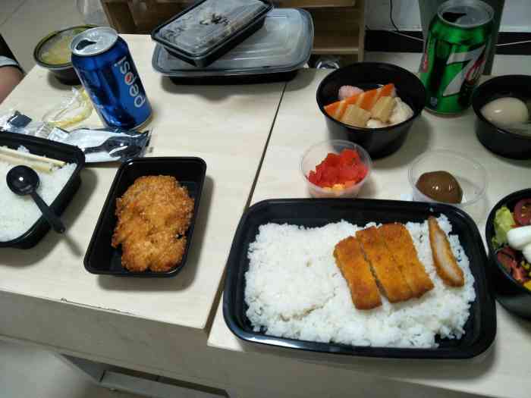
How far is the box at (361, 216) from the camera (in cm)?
32.3
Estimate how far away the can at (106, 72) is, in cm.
45.8
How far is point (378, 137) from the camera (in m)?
0.42
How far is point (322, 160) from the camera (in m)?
0.38
